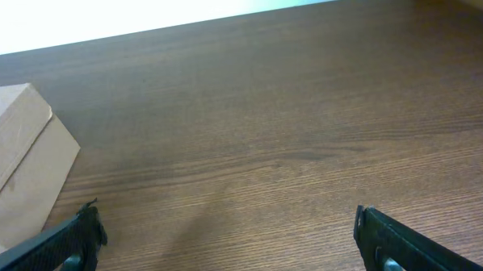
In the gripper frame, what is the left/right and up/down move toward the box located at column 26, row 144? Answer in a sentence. Move the gripper 192 mm to the left and 46 mm down.
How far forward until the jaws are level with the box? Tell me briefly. Around 139 mm to go.
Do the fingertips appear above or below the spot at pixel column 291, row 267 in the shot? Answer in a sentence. The fingertips appear above the spot at pixel column 291, row 267 in the shot.
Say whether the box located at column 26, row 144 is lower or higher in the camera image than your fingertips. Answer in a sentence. The box located at column 26, row 144 is higher in the camera image.
